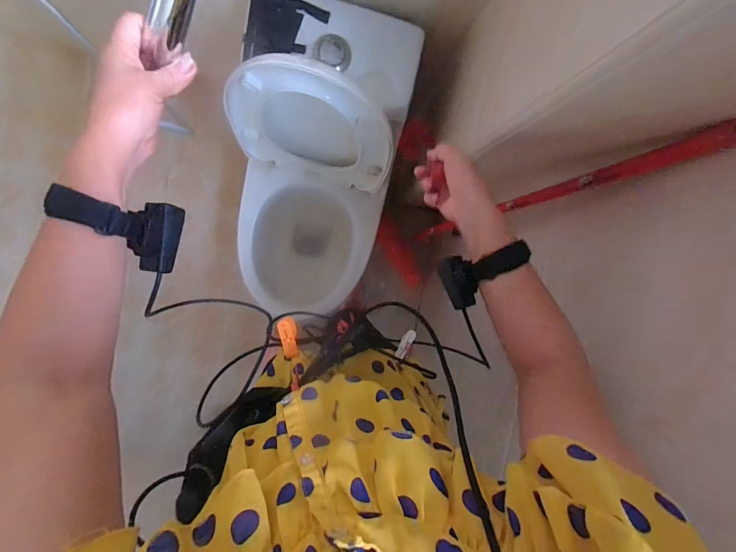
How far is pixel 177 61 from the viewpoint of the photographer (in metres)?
0.346

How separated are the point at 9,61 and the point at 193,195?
793mm

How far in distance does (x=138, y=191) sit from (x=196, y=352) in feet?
1.995

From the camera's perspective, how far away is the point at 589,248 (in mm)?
556

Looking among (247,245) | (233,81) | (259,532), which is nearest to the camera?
(259,532)

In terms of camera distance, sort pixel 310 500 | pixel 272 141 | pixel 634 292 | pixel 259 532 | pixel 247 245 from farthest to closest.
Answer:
pixel 247 245, pixel 272 141, pixel 634 292, pixel 310 500, pixel 259 532

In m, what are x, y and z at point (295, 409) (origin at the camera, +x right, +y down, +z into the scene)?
(-0.074, 0.137, 0.367)

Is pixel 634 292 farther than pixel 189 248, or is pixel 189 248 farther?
pixel 189 248

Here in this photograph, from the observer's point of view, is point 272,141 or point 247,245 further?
point 247,245

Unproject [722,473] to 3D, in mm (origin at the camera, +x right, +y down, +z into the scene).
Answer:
(318, 177, 323)

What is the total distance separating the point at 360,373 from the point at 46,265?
0.358 meters

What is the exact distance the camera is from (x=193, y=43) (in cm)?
110.9

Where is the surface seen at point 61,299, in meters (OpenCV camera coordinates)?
(-0.251, 0.019, 0.294)

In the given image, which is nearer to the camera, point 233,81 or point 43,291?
point 43,291

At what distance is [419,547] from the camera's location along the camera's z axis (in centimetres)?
22.4

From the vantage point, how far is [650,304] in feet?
1.496

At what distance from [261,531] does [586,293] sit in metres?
0.556

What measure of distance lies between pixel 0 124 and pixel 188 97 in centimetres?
75.8

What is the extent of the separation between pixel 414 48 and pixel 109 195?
64.3 cm

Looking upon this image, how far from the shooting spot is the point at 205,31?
3.626ft

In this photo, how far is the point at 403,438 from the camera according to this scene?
0.979ft

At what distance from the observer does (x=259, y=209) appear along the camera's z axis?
0.988 metres

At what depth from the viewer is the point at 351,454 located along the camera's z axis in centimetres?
30.4
